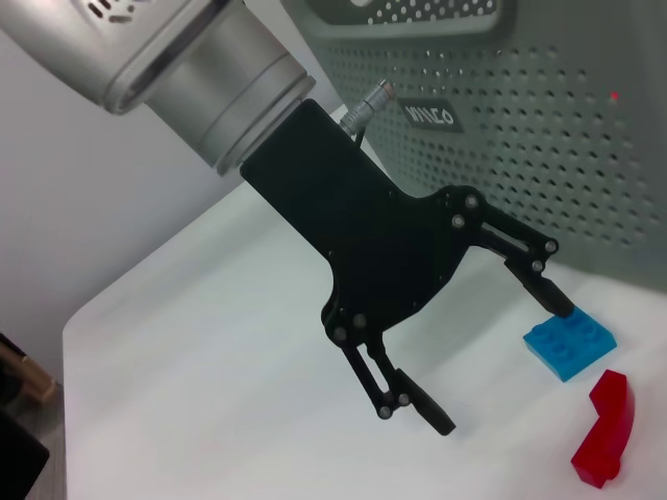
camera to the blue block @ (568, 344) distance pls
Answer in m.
The blue block @ (568, 344) sits about 0.305 metres away.
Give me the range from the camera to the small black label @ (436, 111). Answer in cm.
Close to 33.9 centimetres.
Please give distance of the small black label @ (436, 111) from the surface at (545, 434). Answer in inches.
Close to 6.7 inches.
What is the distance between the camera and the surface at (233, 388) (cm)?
I'd estimate 44.1 centimetres.
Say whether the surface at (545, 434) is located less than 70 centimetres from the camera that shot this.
Yes
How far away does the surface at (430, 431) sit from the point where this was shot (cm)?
The surface at (430, 431) sits about 32.2 centimetres away.
